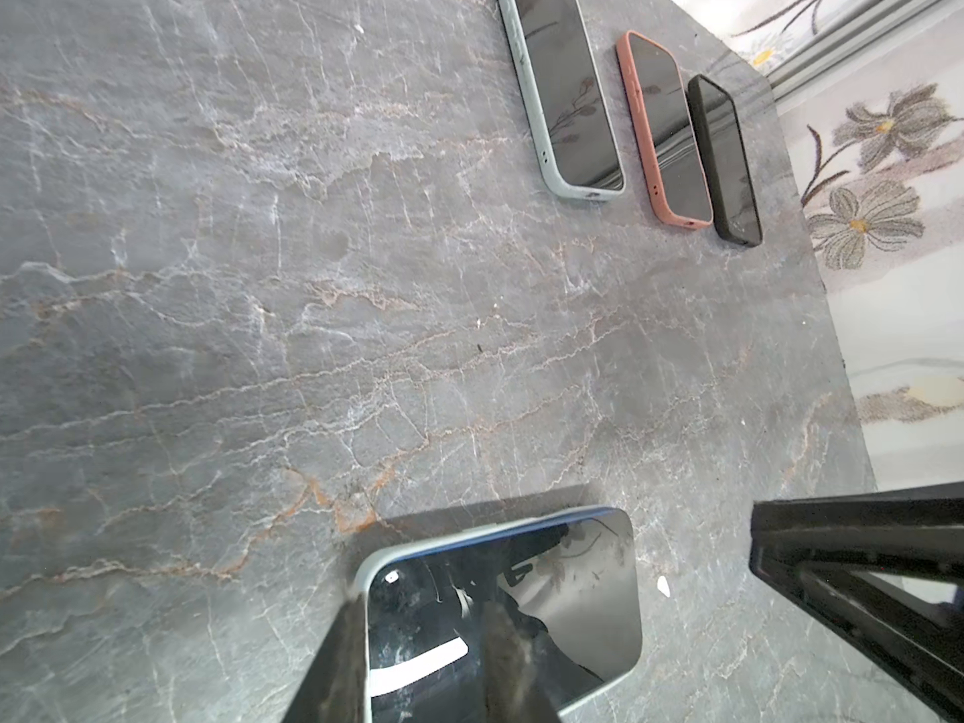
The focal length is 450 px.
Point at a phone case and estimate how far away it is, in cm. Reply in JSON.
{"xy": [666, 213], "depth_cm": 33.8}
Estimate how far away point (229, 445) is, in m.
0.152
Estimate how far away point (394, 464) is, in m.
0.184
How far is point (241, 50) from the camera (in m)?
0.183
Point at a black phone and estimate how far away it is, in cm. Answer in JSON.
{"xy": [715, 121], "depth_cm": 41.3}
